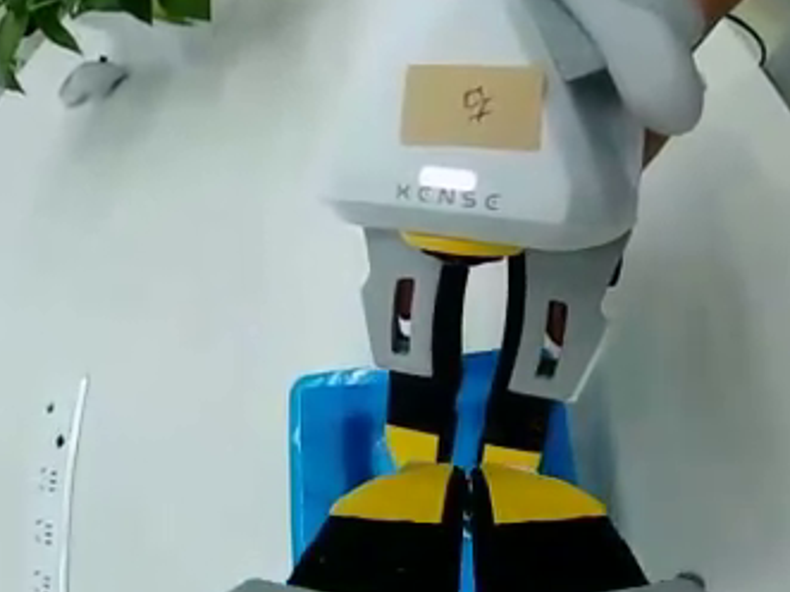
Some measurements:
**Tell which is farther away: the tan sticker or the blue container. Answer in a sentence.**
As for the tan sticker and the blue container, the farther away is the blue container.

